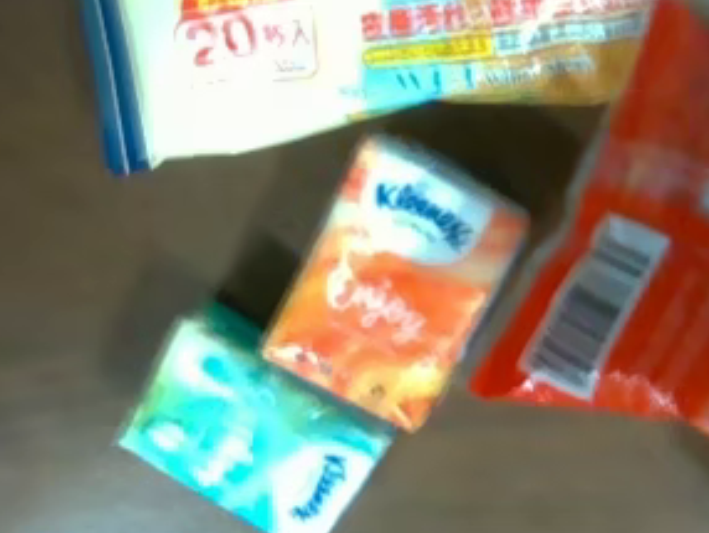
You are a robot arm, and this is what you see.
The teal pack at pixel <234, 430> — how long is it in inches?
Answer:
2.9
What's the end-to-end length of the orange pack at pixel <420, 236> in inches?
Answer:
3.0
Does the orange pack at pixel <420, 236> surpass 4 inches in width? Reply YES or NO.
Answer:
NO.
